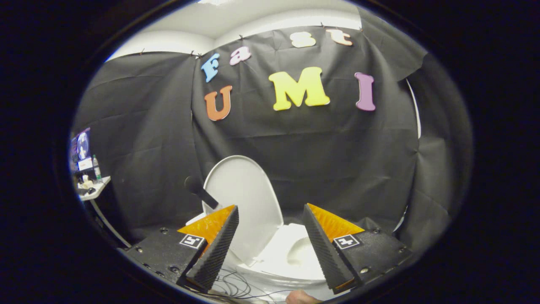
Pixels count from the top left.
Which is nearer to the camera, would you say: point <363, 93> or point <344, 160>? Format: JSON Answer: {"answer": "point <363, 93>"}
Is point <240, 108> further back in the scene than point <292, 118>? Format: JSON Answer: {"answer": true}
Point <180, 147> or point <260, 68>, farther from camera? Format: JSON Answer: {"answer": "point <180, 147>"}
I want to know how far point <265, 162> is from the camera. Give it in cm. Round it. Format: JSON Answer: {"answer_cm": 109}
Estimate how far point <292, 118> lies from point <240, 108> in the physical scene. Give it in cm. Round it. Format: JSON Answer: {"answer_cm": 46}
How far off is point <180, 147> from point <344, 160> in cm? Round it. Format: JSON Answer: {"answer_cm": 141}
